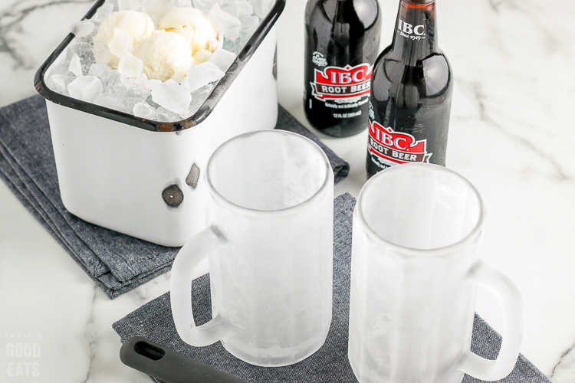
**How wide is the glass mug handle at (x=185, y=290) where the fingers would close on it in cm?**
About 4.3 centimeters.

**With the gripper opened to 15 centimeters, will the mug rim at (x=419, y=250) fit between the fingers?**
Yes.

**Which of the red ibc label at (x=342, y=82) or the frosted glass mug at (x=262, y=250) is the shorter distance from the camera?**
The frosted glass mug.

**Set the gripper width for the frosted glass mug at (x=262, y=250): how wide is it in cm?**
About 10.1 centimeters.

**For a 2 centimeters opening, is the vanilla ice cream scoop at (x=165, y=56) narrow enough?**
No.

